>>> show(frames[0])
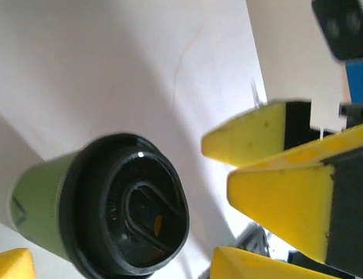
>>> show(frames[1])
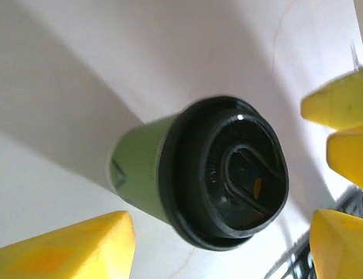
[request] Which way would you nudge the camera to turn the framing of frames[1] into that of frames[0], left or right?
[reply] right
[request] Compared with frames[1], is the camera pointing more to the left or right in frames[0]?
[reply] right
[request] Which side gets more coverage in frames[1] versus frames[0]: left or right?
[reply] left
